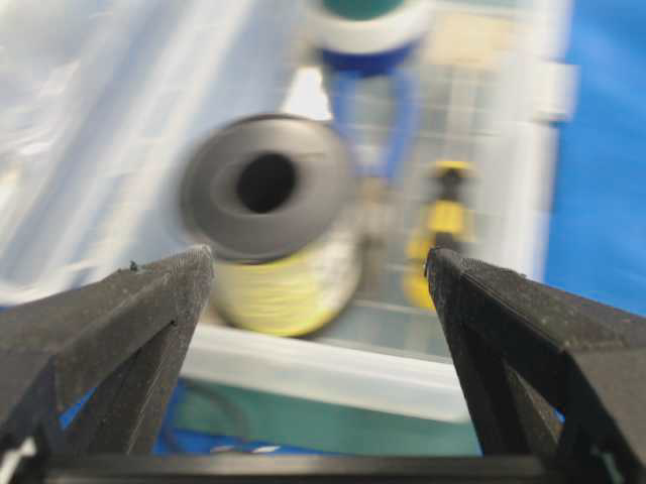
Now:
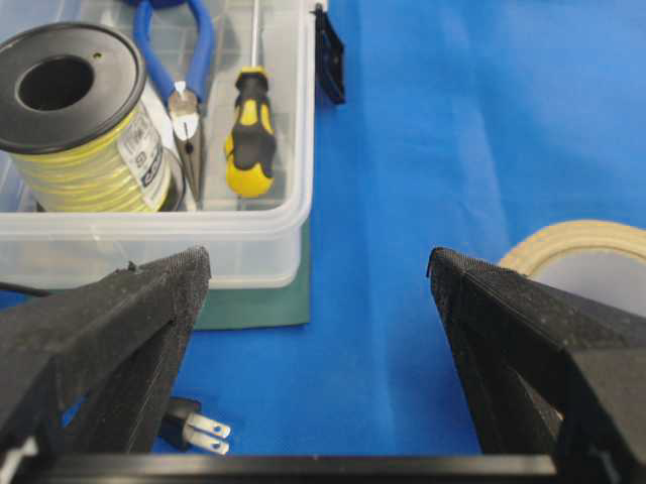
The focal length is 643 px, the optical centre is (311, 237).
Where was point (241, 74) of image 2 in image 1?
[442, 168]
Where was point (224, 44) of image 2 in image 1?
[421, 124]
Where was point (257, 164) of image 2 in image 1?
hidden
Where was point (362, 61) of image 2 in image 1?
[573, 160]
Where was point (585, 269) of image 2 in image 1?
out of view
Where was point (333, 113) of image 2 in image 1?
hidden
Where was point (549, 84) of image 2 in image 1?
out of view
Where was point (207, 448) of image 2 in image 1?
out of view
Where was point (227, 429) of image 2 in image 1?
out of view
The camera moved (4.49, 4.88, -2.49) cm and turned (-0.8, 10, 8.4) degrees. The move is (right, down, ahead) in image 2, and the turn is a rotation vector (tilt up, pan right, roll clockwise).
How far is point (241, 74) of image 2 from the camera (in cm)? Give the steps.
In image 1: (442, 168)
Lens distortion: small
Corrected for the turn = (442, 168) rotated by (0.8, -10, -8.4) degrees = (317, 150)
Disparity in x = 317 - 241 = 76 px
Pixels from centre = 317 - 311 = 6 px
Depth = (focal length * move right - pixels from centre * move ahead) / disparity = (643 * 4.49 - 6 * (-2.49)) / 76 = (2887.07 - (-14.94)) / 76 = 2902.01 / 76 = 38.2 cm
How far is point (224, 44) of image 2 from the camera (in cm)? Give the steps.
In image 1: (421, 124)
Lens distortion: small
Corrected for the turn = (421, 124) rotated by (0.8, -10, -8.4) degrees = (290, 110)
Disparity in x = 290 - 224 = 66 px
Pixels from centre = 290 - 311 = -21 px
Depth = (focal length * move right - pixels from centre * move ahead) / disparity = (643 * 4.49 - (-21) * (-2.49)) / 66 = (2887.07 - 52.29) / 66 = 2834.78 / 66 = 43.0 cm
